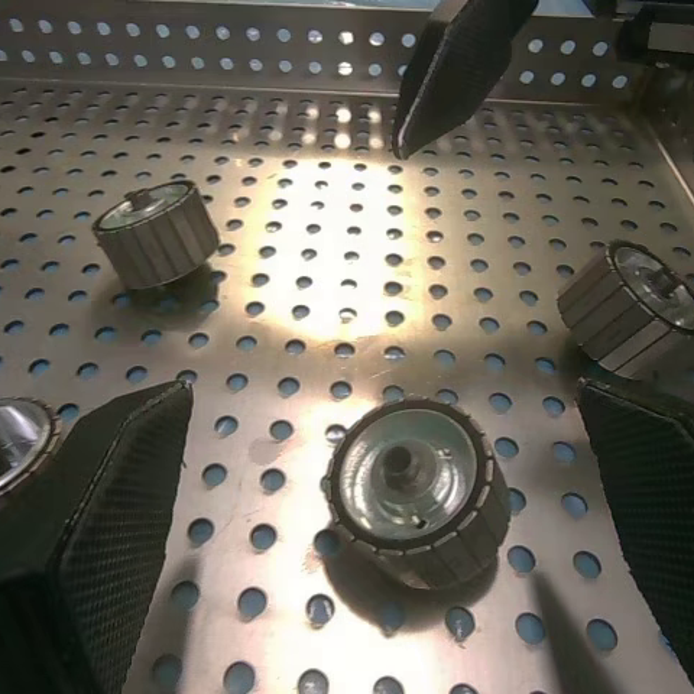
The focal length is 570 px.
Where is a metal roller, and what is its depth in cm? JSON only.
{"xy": [629, 310], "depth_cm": 14.9}
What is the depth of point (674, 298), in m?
0.16
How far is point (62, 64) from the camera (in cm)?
30.0
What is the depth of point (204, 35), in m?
0.28
